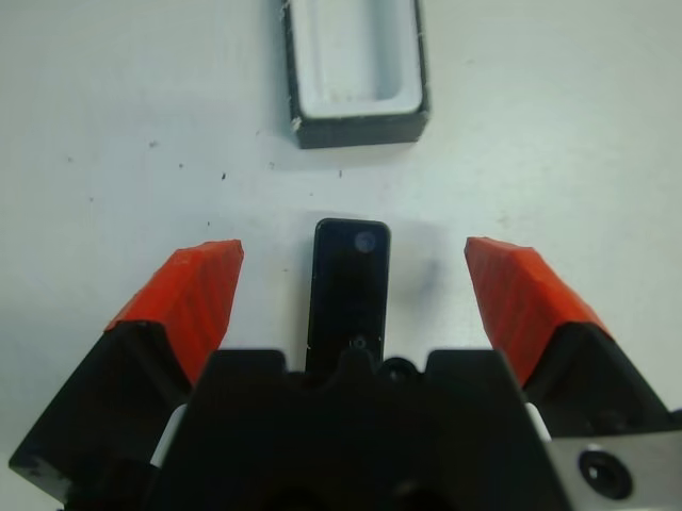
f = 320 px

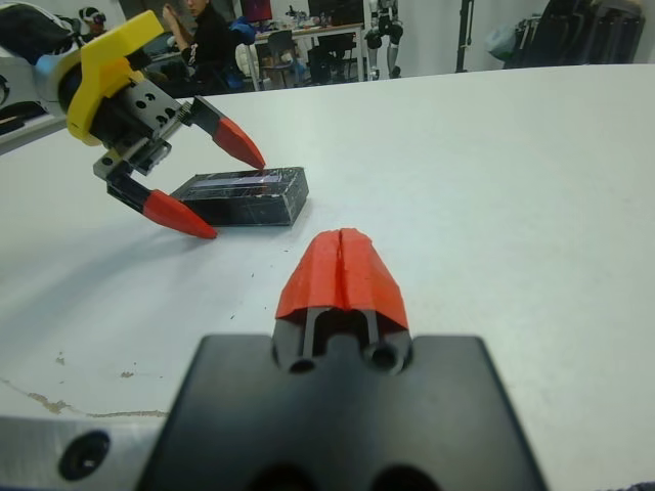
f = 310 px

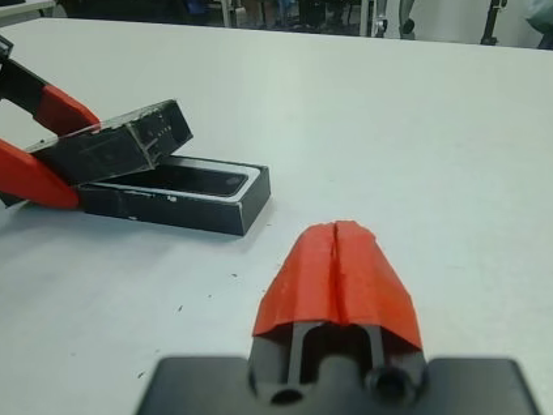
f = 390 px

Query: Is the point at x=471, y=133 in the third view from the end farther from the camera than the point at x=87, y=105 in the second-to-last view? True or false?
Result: False.
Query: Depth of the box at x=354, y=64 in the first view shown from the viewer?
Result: Approximately 12.7 cm.
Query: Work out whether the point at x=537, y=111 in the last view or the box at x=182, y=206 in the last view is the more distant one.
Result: The point at x=537, y=111 in the last view.
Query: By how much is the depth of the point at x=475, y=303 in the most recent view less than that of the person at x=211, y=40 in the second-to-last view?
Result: 224.0 cm.
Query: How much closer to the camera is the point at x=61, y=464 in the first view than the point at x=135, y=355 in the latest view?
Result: 10.6 cm.
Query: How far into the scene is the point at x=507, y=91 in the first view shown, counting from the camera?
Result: Approximately 12.8 cm.
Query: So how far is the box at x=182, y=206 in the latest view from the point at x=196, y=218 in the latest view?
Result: Approximately 0.9 cm.
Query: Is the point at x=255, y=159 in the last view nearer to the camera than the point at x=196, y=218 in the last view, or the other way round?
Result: The point at x=196, y=218 in the last view.
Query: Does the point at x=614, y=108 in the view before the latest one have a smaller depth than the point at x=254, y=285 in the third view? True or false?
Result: False.
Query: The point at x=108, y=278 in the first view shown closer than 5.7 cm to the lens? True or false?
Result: False.
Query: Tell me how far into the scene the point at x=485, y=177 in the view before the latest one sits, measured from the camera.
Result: Approximately 27.3 cm.
